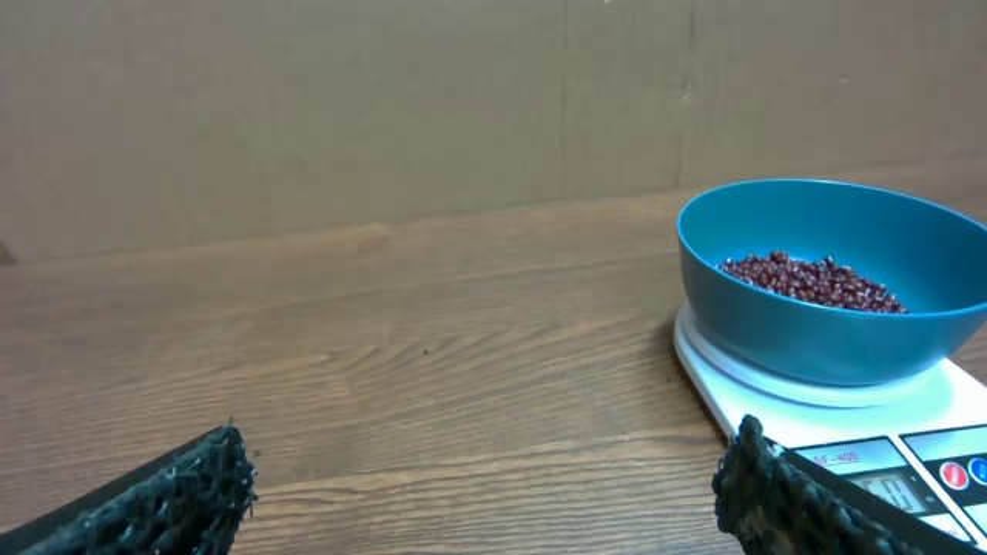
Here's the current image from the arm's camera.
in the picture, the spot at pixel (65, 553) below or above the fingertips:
Below
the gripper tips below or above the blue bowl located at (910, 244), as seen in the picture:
Below
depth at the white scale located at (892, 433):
26.4 centimetres
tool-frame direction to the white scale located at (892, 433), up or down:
Down
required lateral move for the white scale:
Right
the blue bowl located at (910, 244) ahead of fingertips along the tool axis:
22.5 centimetres
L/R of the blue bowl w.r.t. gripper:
Right
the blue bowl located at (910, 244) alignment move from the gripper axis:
26.6 centimetres right and 4.8 centimetres down
